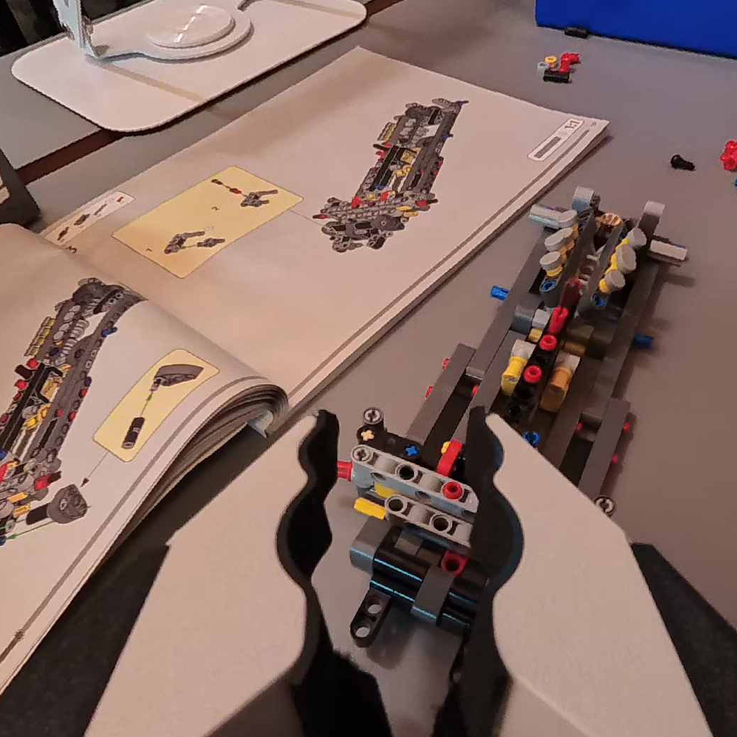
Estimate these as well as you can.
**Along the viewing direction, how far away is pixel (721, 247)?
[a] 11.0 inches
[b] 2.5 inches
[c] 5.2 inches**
[a]

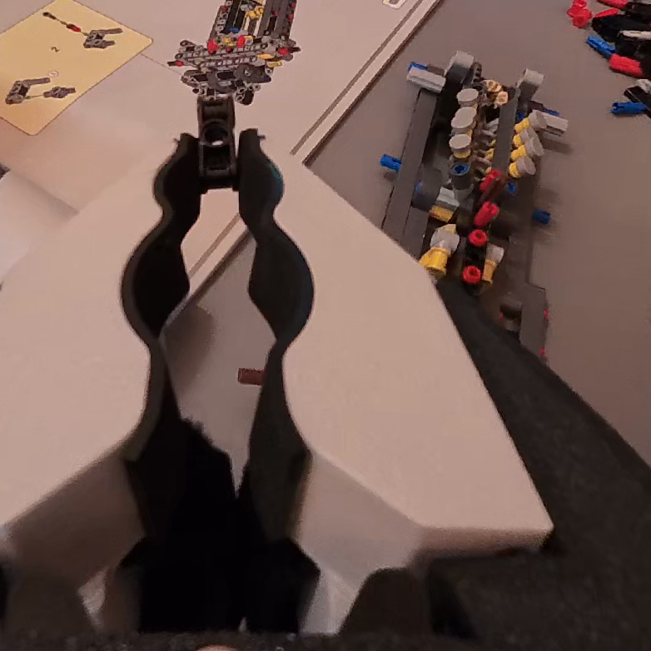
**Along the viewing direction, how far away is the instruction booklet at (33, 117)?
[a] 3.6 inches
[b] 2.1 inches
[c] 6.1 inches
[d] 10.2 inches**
[d]

